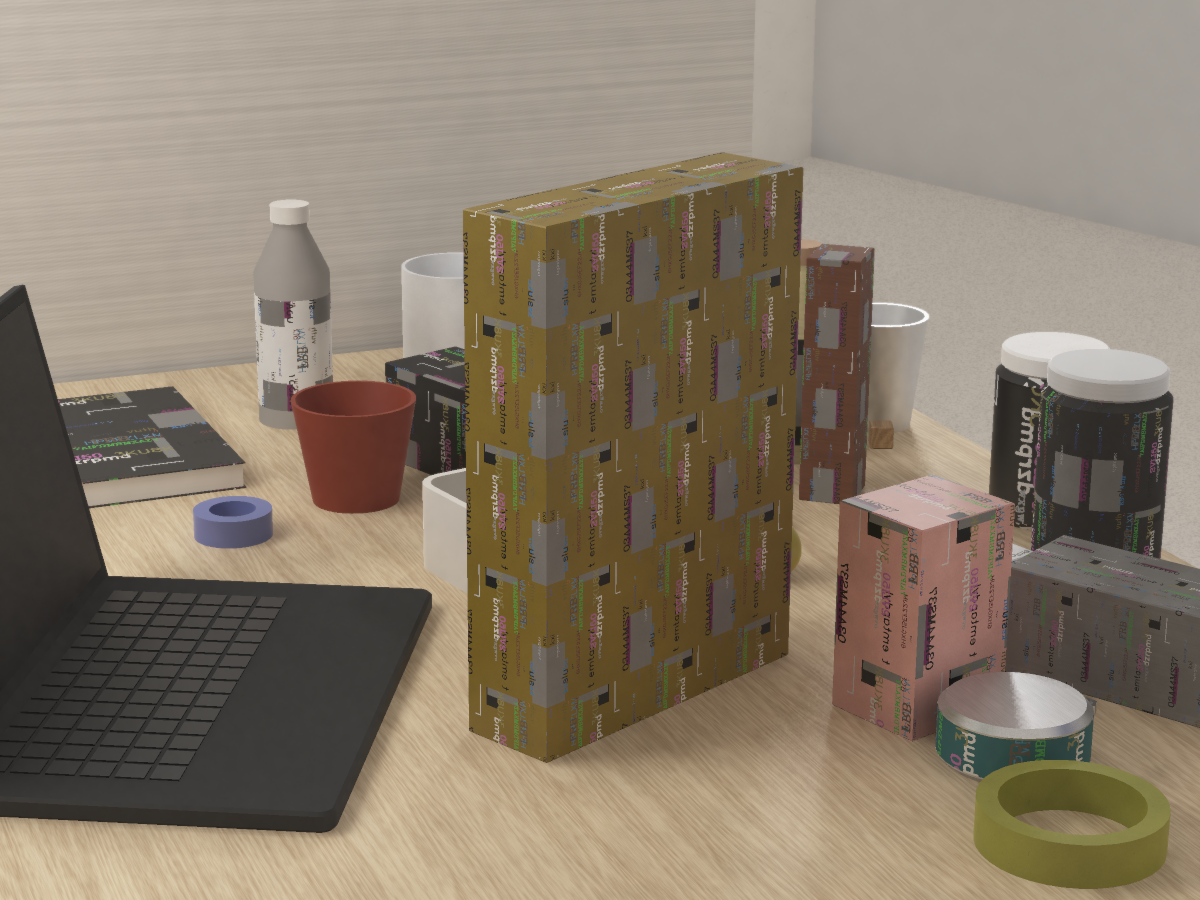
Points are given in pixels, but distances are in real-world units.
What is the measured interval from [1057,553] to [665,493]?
10.30 inches

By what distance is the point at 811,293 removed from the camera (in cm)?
174.1

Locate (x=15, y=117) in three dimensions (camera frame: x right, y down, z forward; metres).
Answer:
(-0.467, -0.265, 1.992)

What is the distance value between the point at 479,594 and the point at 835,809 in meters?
0.228

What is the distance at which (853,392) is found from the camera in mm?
1754

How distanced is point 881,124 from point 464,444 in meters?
4.418

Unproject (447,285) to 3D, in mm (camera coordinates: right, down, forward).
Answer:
(-125, -135, 2042)

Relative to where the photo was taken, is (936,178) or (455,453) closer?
(455,453)

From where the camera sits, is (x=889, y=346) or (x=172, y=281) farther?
(x=172, y=281)

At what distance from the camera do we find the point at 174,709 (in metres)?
1.407

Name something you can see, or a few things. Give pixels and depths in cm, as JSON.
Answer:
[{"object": "bottle", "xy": [290, 314], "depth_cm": 191.3}]

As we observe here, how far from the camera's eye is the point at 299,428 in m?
1.751

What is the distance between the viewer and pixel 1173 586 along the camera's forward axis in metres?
1.448

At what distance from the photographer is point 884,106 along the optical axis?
19.869ft

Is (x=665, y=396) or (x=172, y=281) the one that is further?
(x=172, y=281)

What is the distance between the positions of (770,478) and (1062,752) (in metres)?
0.243

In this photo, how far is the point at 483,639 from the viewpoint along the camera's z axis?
138.5cm

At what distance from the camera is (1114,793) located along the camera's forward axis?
1306mm
